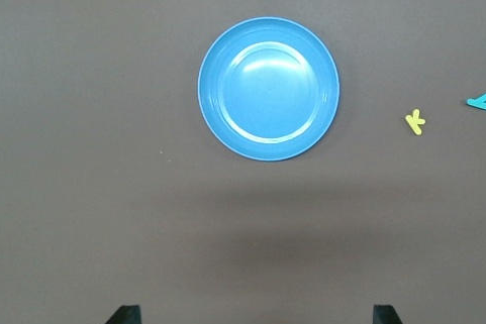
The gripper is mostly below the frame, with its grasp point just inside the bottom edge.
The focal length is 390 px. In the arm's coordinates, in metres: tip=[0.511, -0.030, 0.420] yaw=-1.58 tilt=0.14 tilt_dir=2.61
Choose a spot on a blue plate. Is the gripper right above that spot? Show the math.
Blue plate: at (270, 90)
Where the gripper would land: (295, 150)
Gap right in the picture: about -0.036 m
Gap up in the picture: about 0.085 m
Picture right, in the arm's axes = (cos(yaw), sin(yaw)) = (cos(-1.58), sin(-1.58)) = (-0.009, -1.000)
Picture up, in the arm's axes = (-sin(yaw), cos(yaw)) = (1.000, -0.009)
Move = gap right * picture right + gap up * picture up = -0.036 * (-0.009, -1.000) + 0.085 * (1.000, -0.009) = (0.085, 0.035) m
Target = tip + move = (0.511, -0.030) + (0.085, 0.035) = (0.596, 0.005) m
Distance to move = sqrt(0.085^2 + 0.035^2) = 0.092 m
Lined up (within 0.02 m)? 0.092 >= 0.02, so no
